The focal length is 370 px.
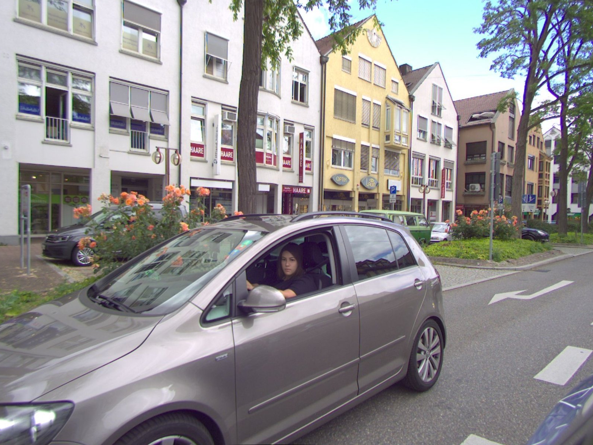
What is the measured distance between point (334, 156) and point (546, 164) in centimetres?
3859

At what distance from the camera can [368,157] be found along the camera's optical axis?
28755mm

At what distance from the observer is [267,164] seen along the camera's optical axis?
2094 centimetres

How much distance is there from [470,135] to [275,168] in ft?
98.2

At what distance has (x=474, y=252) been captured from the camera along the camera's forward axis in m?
13.4

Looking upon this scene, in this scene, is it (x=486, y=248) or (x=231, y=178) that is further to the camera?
(x=231, y=178)

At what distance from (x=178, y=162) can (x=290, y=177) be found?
24.8ft

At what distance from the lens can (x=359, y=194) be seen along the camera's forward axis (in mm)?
27847

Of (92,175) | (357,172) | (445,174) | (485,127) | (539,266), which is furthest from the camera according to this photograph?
(485,127)

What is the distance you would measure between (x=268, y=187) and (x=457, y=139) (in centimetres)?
2382

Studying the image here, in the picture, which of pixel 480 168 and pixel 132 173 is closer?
pixel 132 173

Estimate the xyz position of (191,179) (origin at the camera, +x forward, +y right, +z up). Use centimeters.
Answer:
(1824, -529, 208)

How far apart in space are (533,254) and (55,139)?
19215 mm

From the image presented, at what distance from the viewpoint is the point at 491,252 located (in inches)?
521

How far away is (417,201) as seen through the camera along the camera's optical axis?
118 ft

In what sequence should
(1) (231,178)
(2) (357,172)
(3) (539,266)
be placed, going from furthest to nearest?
(2) (357,172) → (1) (231,178) → (3) (539,266)

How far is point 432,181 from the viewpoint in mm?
36221

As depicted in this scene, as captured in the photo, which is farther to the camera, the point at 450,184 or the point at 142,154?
the point at 450,184

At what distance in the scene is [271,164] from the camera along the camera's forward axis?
70.1 ft

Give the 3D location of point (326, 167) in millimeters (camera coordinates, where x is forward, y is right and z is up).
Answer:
(25333, 2008, 3631)

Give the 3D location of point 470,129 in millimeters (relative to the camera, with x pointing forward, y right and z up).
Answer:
(42270, 19381, 10078)

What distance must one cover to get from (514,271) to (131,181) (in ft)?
65.1

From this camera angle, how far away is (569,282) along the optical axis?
31.7 ft
